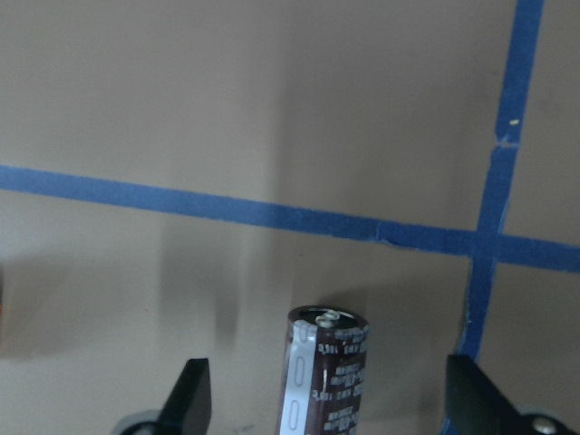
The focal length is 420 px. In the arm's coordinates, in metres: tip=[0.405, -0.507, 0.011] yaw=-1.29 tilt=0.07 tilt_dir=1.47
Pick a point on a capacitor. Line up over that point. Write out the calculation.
Capacitor: pixel (326, 377)
Spot straight below the gripper: (324, 369)
Gap right in the picture ≈ 0.001 m
Gap up in the picture ≈ 0.006 m
Picture right, in the arm's axes = (cos(yaw), sin(yaw)) = (cos(-1.29), sin(-1.29)) = (0.277, -0.961)
Picture up, in the arm's axes = (-sin(yaw), cos(yaw)) = (0.961, 0.277)
Move = gap right × picture right + gap up × picture up = 0.001 × (0.277, -0.961) + 0.006 × (0.961, 0.277) = (0.006, 0.001) m
Goal = tip + move = (0.405, -0.507) + (0.006, 0.001) = (0.411, -0.506) m
Distance to move = √(0.006² + 0.001²) = 0.006 m
Lined up before the move (within 0.02 m)? 0.006 < 0.02, so yes
